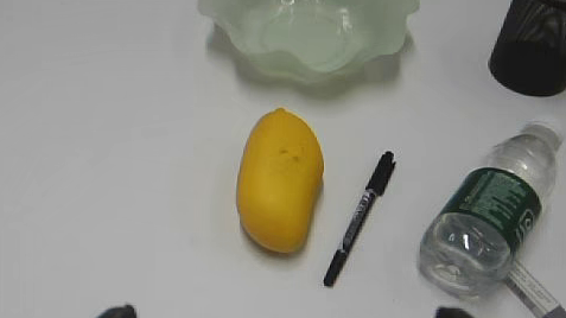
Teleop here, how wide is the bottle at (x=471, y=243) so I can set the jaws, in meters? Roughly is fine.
0.06 m.

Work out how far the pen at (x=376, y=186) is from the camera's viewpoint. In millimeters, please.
478 mm.

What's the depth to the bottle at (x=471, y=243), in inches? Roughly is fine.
16 in.

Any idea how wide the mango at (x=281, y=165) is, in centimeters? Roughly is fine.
6 cm.

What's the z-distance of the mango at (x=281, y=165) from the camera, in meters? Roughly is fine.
0.43 m.

